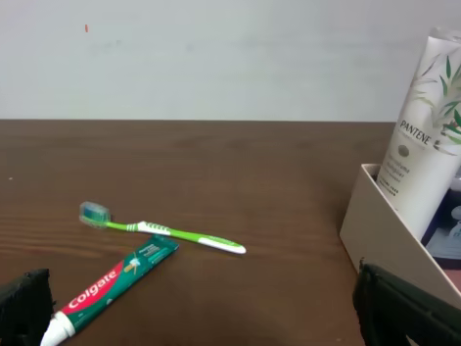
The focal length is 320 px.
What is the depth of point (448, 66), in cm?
21.6
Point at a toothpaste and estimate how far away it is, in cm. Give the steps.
Pixel: (80, 311)
Edge pixels: (97, 280), (113, 299)
Size in the image = sqrt((113 - 97)**2 + (299 - 280)**2) = 25 px
True size ~ 2.1 cm
Depth = focal length * true size / size in the image = 320 * 2.1 / 25 = 26.9 cm
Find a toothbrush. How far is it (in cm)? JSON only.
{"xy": [93, 213], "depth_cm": 35.7}
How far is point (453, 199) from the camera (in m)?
0.265
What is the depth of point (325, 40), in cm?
53.4
